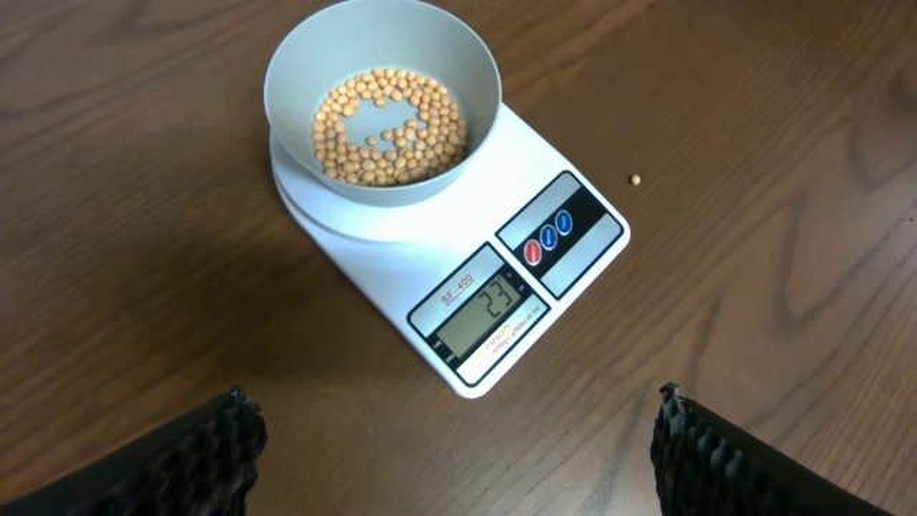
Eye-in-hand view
The span of the display along its longest direction is 50 mm.
Measured across, the display comes to 20 mm.
As the crow flies, the display @ (495,301) to the bowl @ (361,36) is 172 mm.
